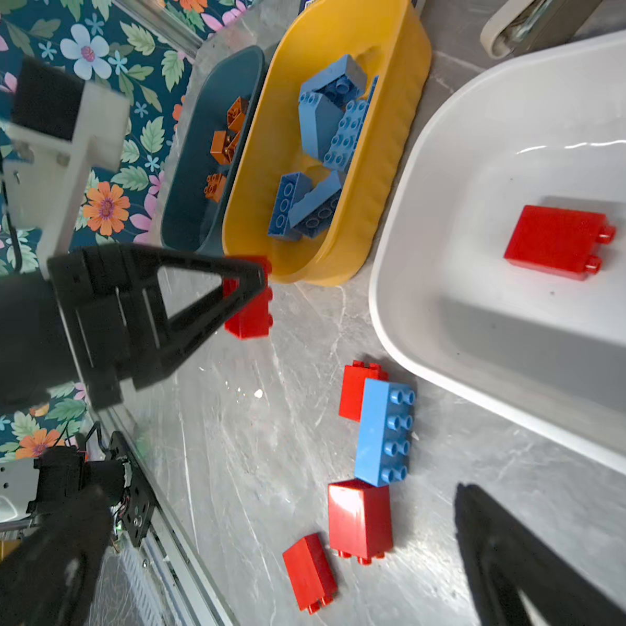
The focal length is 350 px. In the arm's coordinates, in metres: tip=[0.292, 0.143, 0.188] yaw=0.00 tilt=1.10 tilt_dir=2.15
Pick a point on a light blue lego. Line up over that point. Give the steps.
Light blue lego: at (389, 398)
Going straight down, the gripper lands at: (494, 480)
Offset right in the picture ≈ -0.045 m
Offset up in the picture ≈ 0.046 m
Picture right, in the arm's axes = (cos(yaw), sin(yaw)) = (cos(0.00), sin(0.00)) = (1.000, 0.000)
Picture up, in the arm's axes = (-sin(yaw), cos(yaw)) = (0.000, 1.000)
Move = offset right · picture right + offset up · picture up = -0.045 · (1.000, 0.000) + 0.046 · (0.000, 1.000) = (-0.045, 0.046) m
Goal = tip + move = (0.292, 0.143) + (-0.045, 0.046) = (0.247, 0.189) m
Length of the move = √((-0.045)² + 0.046²) = 0.064 m
Lined up to begin with (within 0.02 m)? 0.064 ≥ 0.02, so no
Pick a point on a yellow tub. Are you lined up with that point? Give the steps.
Yellow tub: at (375, 31)
Going straight down, the gripper lands at: (494, 480)
Offset right in the picture ≈ -0.008 m
Offset up in the picture ≈ 0.332 m
Picture right, in the arm's axes = (cos(yaw), sin(yaw)) = (cos(0.00), sin(0.00)) = (1.000, 0.000)
Picture up, in the arm's axes = (-sin(yaw), cos(yaw)) = (0.000, 1.000)
Move = offset right · picture right + offset up · picture up = -0.008 · (1.000, 0.000) + 0.332 · (0.000, 1.000) = (-0.008, 0.332) m
Goal = tip + move = (0.292, 0.143) + (-0.008, 0.332) = (0.284, 0.475) m
Length of the move = √((-0.008)² + 0.332²) = 0.332 m
Lined up (within 0.02 m)? 0.332 ≥ 0.02, so no
